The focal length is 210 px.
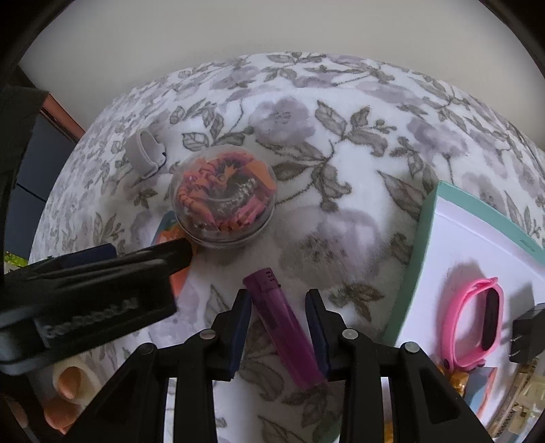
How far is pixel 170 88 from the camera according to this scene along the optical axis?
279 millimetres

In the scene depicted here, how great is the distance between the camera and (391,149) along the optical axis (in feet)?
0.47

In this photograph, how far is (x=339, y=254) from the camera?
129 mm

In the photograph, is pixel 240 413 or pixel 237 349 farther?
pixel 240 413

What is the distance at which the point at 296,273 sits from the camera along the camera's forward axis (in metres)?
0.13

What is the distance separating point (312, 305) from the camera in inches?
3.91

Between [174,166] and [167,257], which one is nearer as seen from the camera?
[167,257]

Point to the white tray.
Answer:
(477, 238)

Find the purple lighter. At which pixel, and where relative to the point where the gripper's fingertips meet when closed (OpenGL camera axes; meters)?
(283, 327), offset (0.003, -0.013, 0.019)

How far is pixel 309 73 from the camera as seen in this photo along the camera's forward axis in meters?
0.20

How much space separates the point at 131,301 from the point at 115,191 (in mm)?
231

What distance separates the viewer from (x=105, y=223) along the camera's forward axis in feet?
0.64

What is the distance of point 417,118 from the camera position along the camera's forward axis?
0.15 meters

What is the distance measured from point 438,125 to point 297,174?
6.35 inches

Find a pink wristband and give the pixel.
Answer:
(471, 320)

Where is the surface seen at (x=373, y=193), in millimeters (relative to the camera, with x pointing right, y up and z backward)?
(70, 33, -136)

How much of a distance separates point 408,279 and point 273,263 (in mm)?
86

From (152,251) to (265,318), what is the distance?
7.2cm

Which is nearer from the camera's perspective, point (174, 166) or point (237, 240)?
point (237, 240)

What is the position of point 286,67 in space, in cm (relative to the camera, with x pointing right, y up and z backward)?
(1.4, 23.4, -21.3)
